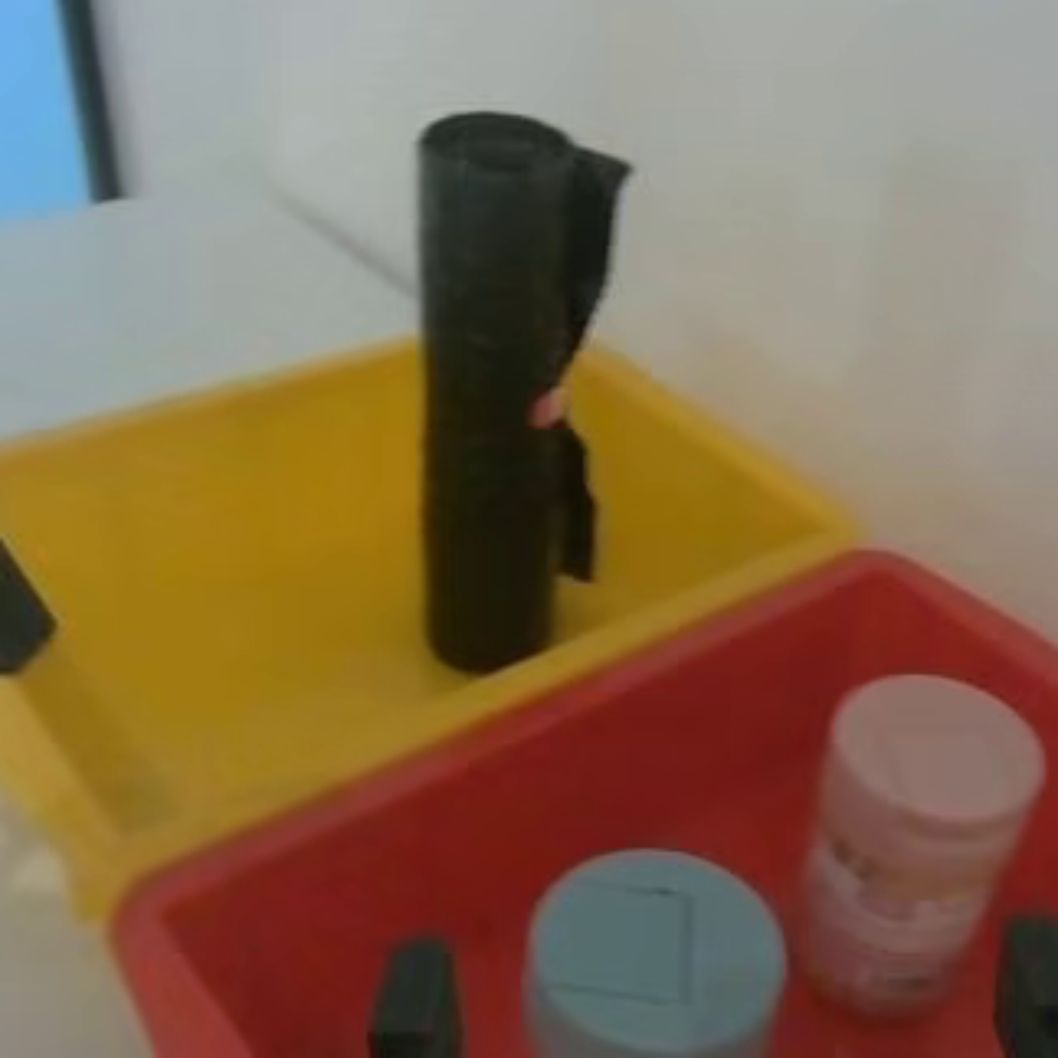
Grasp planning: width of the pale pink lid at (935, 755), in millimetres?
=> 48 millimetres
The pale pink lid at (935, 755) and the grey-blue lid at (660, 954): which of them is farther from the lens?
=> The pale pink lid
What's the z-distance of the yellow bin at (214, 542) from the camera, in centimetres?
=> 42.1 centimetres
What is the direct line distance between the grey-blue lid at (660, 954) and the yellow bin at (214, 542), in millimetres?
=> 251 millimetres
